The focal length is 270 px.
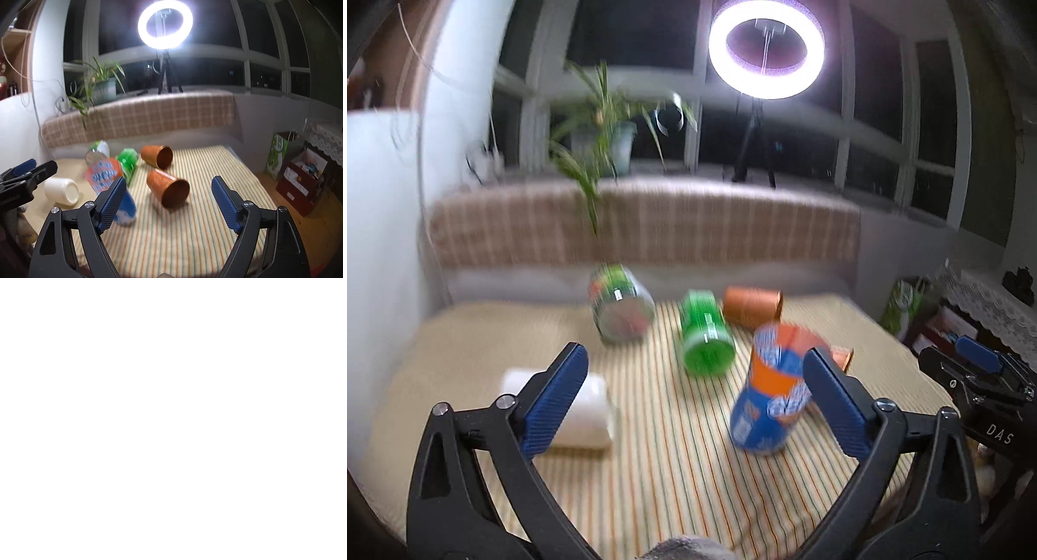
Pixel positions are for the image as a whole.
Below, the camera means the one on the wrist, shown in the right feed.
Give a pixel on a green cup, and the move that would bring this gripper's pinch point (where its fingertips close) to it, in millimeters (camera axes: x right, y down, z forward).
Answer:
(707, 339), offset (16, 40, 158)

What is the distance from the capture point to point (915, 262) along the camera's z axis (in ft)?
2.17

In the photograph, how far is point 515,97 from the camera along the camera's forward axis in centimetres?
68.0

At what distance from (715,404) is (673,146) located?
1.10 m

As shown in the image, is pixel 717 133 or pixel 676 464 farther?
pixel 717 133

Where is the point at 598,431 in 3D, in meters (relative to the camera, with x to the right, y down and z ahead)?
(-0.077, 0.131, 0.179)

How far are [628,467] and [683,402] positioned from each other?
0.324 feet

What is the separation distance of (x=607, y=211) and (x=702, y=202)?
0.16m

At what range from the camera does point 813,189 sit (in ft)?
4.31

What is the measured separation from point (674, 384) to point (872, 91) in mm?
1910

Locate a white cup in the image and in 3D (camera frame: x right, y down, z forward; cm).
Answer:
[588, 409], at (-8.4, 11.0, 18.1)

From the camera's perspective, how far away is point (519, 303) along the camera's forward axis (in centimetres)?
40.1

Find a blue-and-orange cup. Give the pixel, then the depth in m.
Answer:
(773, 387), 0.175 m

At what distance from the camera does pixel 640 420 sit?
24.1cm

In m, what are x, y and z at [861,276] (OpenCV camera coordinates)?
(0.457, 0.009, 0.616)

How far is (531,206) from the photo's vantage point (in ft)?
1.21

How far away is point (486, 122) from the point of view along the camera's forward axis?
1.583 ft

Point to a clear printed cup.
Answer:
(621, 308)

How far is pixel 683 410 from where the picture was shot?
0.852 ft

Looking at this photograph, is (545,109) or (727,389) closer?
(727,389)

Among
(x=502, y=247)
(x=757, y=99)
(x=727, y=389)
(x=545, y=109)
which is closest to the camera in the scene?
(x=727, y=389)

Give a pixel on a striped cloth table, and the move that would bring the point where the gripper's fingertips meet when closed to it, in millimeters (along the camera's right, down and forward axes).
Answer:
[649, 430], offset (-44, 125, 101)
